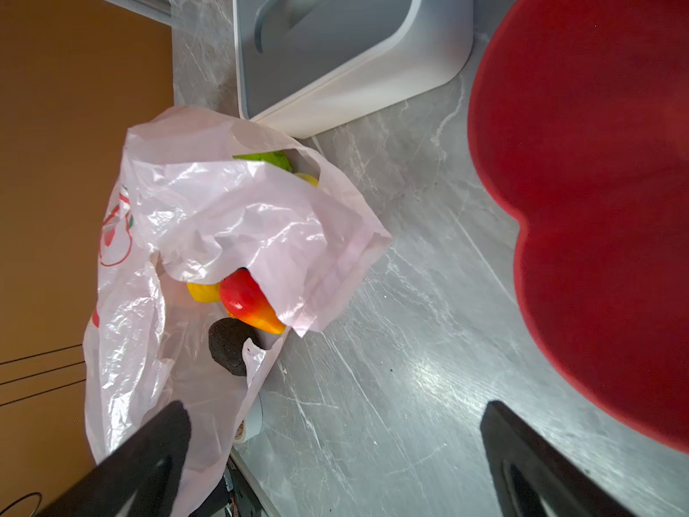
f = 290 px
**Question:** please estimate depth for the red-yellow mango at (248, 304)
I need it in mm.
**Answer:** approx. 287 mm

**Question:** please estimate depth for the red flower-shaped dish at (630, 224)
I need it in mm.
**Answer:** approx. 115 mm

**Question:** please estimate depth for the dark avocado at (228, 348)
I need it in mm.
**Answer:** approx. 355 mm

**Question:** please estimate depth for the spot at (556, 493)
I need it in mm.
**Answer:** approx. 67 mm

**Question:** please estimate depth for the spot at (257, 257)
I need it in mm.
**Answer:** approx. 125 mm

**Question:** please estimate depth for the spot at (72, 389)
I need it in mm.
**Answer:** approx. 576 mm

